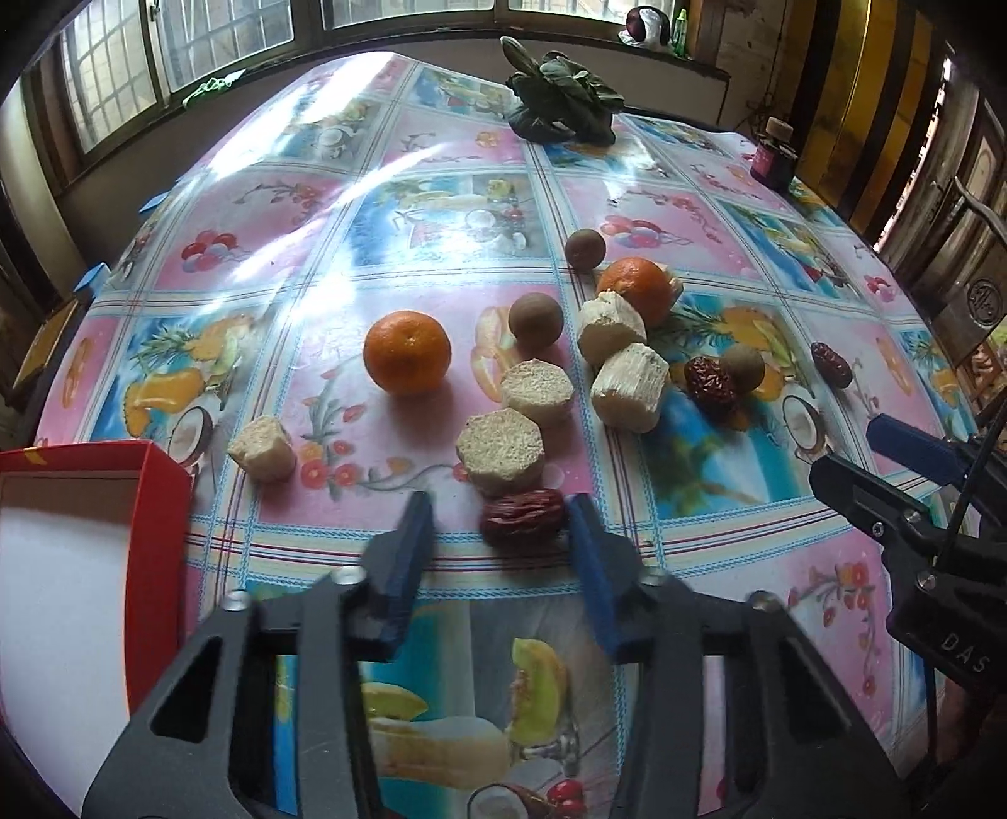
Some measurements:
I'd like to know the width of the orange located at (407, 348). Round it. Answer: 3 cm.
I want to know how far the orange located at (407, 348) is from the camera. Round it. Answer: 13 cm.
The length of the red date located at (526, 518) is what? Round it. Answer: 3 cm.
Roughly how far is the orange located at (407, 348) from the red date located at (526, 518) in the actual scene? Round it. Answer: 7 cm.
